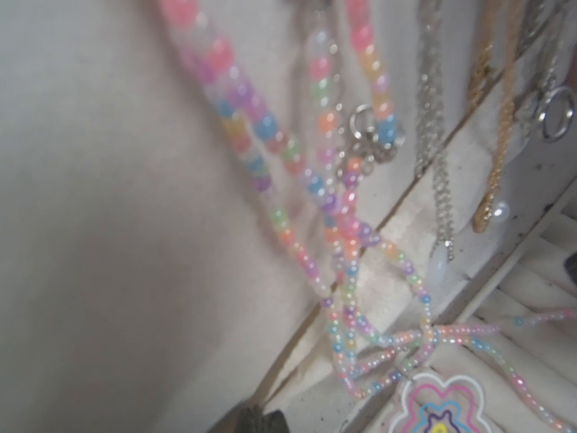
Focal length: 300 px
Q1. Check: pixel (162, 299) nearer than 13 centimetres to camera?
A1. Yep.

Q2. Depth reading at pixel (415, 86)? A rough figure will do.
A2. Around 8 centimetres.

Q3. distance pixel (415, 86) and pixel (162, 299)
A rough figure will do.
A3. Around 7 centimetres.

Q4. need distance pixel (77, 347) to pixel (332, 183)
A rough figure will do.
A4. Around 6 centimetres.

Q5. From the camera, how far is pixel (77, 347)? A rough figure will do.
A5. Around 5 centimetres.

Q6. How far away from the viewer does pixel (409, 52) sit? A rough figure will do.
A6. Around 7 centimetres.

